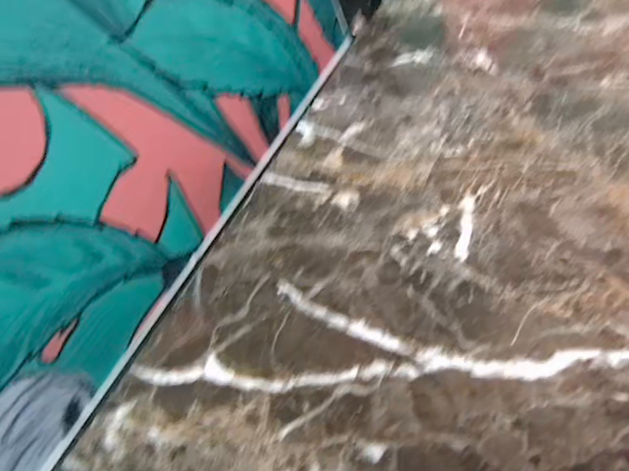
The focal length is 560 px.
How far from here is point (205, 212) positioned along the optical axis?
0.409 m

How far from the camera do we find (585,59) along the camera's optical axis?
0.316m

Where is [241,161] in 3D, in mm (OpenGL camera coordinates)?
(-45, 48, -431)

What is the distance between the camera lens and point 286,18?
1.504 ft

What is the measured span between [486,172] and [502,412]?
12.8 centimetres

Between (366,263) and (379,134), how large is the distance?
95 mm

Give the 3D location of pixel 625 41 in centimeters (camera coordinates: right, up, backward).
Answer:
(18.8, 11.3, -31.3)

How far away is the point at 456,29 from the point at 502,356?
24.8 cm

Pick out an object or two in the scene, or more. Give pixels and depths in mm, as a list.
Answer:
- marble table (564,289): 222 mm

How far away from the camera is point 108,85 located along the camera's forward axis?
0.345 m

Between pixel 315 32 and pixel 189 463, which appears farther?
pixel 315 32

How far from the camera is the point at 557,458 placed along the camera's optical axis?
0.182 m

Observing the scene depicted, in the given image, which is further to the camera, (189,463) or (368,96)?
(368,96)

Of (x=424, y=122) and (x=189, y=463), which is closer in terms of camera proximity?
(x=189, y=463)

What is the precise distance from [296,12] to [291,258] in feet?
0.790

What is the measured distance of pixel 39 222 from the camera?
1.057 ft

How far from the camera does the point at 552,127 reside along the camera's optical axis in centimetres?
28.8

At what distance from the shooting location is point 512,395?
0.666 feet
